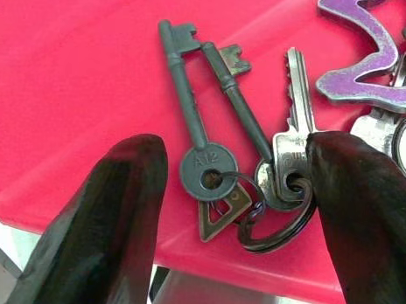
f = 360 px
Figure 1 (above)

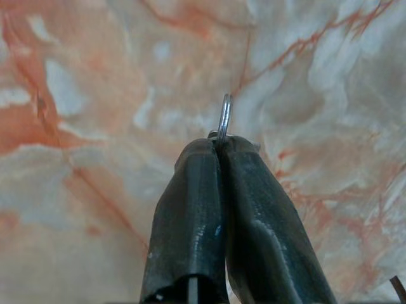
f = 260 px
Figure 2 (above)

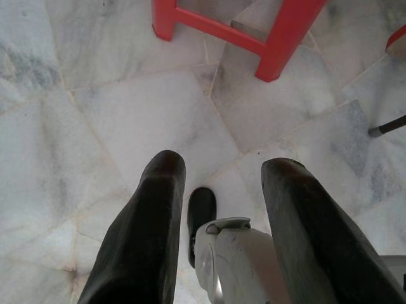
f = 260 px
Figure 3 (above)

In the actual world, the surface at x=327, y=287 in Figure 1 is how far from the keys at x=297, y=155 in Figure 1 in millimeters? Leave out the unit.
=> 40
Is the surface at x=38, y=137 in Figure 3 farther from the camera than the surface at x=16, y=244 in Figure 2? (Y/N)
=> Y
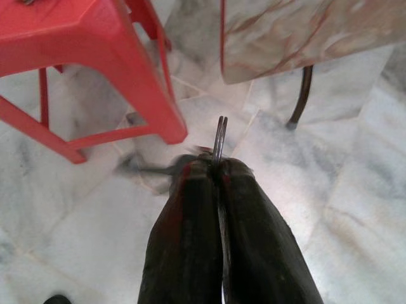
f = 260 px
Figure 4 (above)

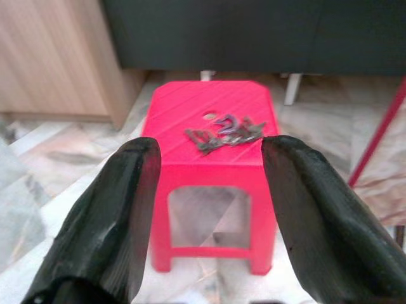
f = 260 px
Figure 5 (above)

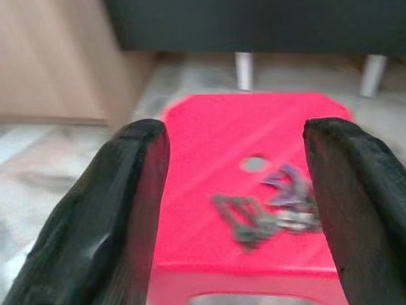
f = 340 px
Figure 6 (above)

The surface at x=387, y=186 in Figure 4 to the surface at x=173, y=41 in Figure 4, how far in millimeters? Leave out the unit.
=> 723
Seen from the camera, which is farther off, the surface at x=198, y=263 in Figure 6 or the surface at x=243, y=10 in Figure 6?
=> surface at x=243, y=10 in Figure 6
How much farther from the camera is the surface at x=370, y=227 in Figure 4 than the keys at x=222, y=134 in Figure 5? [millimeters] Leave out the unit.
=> 203
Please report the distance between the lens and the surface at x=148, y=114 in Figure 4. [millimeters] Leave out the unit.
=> 497
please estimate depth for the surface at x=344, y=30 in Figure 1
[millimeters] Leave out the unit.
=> 117
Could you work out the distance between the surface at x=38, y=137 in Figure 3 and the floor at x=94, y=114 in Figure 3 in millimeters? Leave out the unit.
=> 150
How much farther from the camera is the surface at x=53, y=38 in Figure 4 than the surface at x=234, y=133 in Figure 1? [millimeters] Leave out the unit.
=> 159
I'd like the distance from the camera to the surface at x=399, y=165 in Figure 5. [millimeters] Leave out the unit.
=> 403
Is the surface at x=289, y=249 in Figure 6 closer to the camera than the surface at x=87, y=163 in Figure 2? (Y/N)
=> N
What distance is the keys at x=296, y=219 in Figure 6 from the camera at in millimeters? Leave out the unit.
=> 335
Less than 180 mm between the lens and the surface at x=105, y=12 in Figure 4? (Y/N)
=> N
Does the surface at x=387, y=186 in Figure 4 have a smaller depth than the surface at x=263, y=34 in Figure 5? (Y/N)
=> Y
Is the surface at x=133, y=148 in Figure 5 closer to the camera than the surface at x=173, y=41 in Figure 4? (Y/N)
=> Y
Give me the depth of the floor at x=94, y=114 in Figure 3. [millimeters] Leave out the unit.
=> 636
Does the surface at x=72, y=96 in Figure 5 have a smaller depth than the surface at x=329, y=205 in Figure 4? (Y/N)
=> N
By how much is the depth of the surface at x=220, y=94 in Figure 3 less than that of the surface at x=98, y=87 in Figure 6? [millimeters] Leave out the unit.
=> 275
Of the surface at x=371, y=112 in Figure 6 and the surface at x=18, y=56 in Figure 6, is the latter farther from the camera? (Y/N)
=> N
